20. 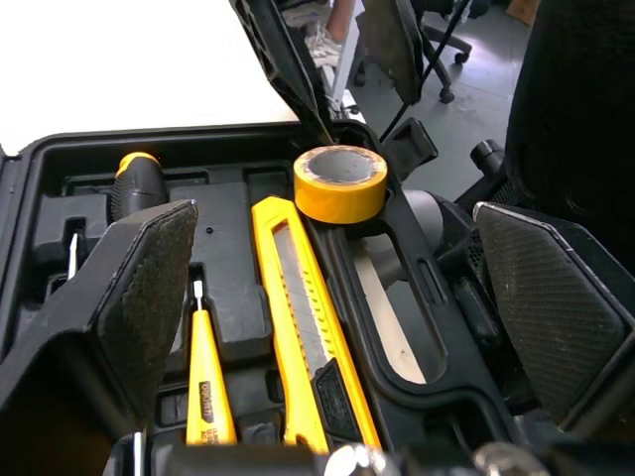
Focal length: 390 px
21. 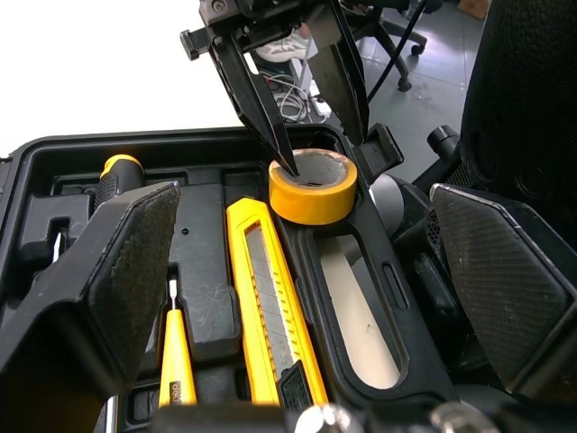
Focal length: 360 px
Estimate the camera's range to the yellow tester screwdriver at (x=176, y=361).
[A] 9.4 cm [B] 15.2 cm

B

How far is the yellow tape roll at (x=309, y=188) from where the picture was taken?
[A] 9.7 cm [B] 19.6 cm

B

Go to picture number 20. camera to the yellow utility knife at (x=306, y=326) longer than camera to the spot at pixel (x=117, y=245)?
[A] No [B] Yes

B

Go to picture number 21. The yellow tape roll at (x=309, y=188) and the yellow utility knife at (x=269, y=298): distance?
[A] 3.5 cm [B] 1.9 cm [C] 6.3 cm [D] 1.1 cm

C

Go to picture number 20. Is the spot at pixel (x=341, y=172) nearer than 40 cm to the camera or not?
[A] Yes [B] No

A

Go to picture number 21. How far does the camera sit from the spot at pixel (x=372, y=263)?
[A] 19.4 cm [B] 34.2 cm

A

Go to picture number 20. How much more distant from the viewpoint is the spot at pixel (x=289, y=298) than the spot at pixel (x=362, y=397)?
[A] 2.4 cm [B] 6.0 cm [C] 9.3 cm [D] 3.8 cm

A

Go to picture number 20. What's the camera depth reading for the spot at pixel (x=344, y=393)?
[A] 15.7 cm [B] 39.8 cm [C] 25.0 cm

A

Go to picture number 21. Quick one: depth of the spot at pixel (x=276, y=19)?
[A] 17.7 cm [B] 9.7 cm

A

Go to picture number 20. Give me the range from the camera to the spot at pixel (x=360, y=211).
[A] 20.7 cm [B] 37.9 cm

A

